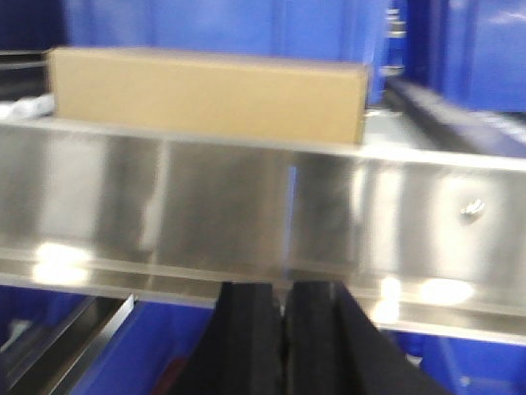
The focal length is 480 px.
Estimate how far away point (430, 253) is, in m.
0.255
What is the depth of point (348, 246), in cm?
25.7
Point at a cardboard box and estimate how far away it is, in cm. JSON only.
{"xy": [210, 93], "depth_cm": 32.7}
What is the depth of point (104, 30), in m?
0.514
